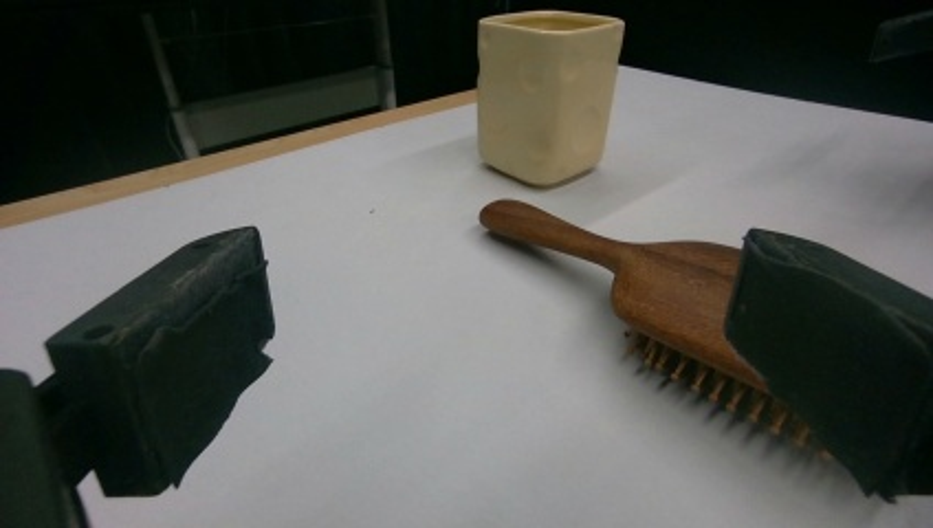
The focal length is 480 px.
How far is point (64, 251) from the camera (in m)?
0.293
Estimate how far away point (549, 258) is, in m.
0.287
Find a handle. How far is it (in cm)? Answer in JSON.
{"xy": [513, 218], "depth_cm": 28.3}
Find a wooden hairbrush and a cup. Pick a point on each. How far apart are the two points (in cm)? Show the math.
Wooden hairbrush: at (674, 276), depth ≈ 20.5 cm
Cup: at (549, 49), depth ≈ 30.0 cm
Offset across the image ≈ 14.5 cm
Depth offset = 30.0 - 20.5 = 9.5 cm
Straight-line distance = √(offset across the image² + depth offset²) = √(14.5² + 9.5²) = 17.3 cm
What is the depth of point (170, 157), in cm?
153.8
